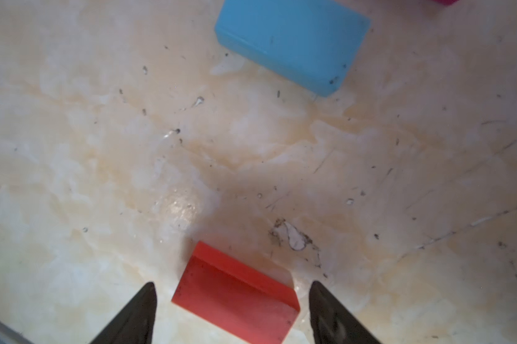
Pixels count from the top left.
The flat red rectangular wooden block at pixel (233, 301) — real length (cm)? Leave out the unit. Answer: 6.0
Compare the blue rectangular block at pixel (291, 40) with the marbled tabletop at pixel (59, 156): which one is closer to the camera? Answer: blue rectangular block
